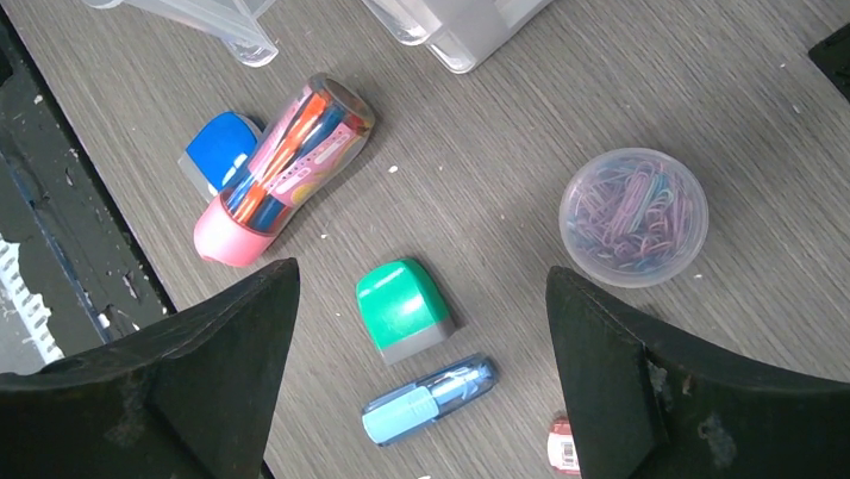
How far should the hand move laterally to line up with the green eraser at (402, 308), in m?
0.012 to the left
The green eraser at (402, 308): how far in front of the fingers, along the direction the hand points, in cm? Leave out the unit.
6.0
